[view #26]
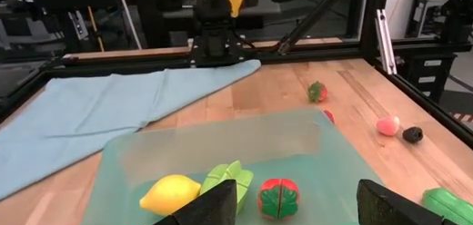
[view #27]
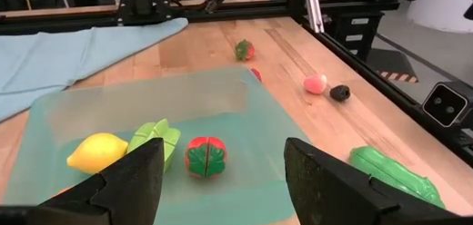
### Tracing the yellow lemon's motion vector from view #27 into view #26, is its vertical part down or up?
down

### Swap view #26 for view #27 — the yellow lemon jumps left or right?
left

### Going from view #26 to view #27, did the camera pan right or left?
right

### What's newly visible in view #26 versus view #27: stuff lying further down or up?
up

